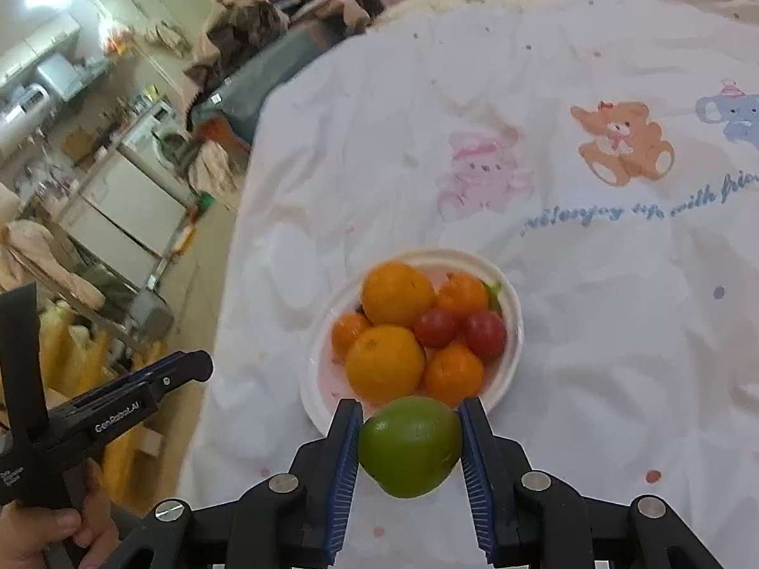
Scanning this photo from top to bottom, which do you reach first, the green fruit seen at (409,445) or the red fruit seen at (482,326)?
the red fruit

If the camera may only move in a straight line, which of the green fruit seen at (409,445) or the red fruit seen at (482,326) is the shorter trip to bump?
the green fruit

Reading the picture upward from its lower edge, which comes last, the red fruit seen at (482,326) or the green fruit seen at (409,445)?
the red fruit

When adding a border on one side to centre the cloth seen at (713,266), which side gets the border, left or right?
right

